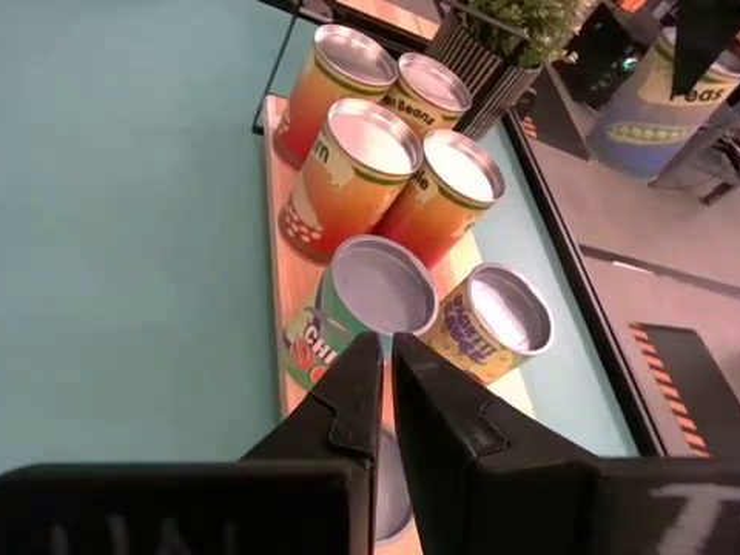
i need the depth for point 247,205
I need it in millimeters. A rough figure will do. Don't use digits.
Four hundred twenty-nine millimetres.

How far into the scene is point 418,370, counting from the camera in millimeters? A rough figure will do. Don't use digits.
Eighty-five millimetres.

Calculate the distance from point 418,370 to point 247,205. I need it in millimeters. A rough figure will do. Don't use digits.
Three hundred seventy-one millimetres.

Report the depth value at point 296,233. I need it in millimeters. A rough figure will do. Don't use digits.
Three hundred fifty-four millimetres.

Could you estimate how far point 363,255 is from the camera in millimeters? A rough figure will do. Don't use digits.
Two hundred eighty millimetres.

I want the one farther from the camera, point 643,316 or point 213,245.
Point 643,316.

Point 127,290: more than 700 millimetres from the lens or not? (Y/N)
N.

